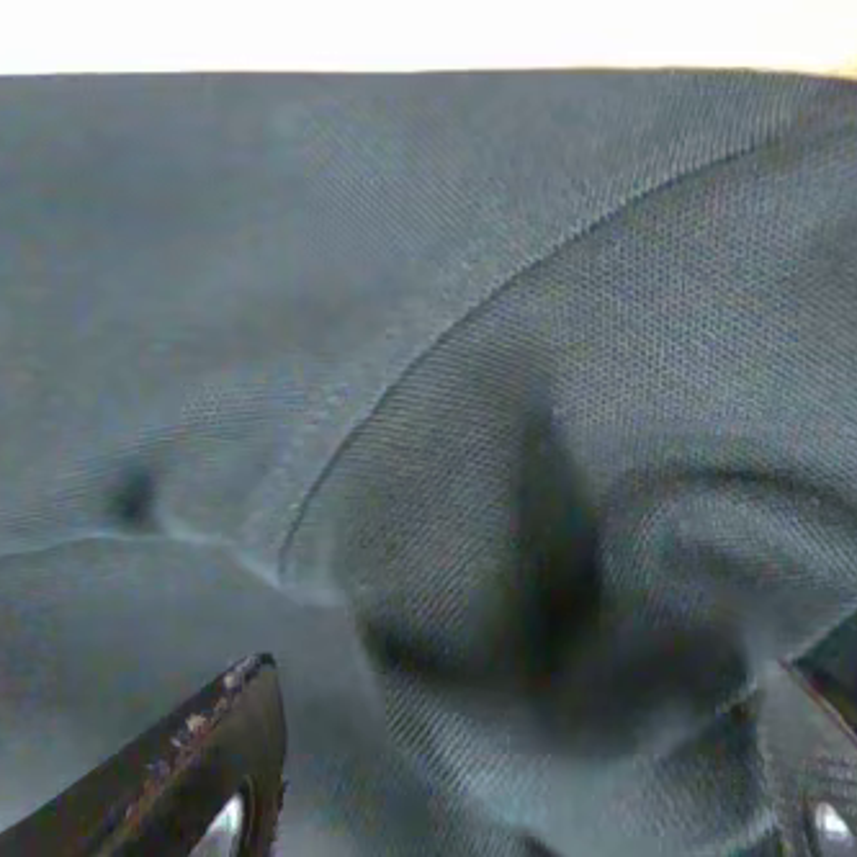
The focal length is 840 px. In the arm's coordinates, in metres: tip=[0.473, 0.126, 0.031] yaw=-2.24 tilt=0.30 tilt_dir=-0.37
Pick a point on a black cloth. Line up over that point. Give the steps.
Black cloth: pixel (485, 389)
Where the gripper would land: (558, 609)
Gap right in the picture ≈ -0.011 m
Gap up in the picture ≈ 0.032 m
Picture right, in the arm's axes = (cos(yaw), sin(yaw)) = (cos(-2.24), sin(-2.24)) = (-0.620, -0.784)
Picture up, in the arm's axes = (-sin(yaw), cos(yaw)) = (0.784, -0.620)
Move = gap right × picture right + gap up × picture up = -0.011 × (-0.620, -0.784) + 0.032 × (0.784, -0.620) = (0.032, -0.011) m
Goal = tip + move = (0.473, 0.126) + (0.032, -0.011) = (0.505, 0.115) m
Distance to move = √(0.032² + (-0.011)²) = 0.034 m
Already lined up (within 0.02 m)? 0.034 ≥ 0.02, so no
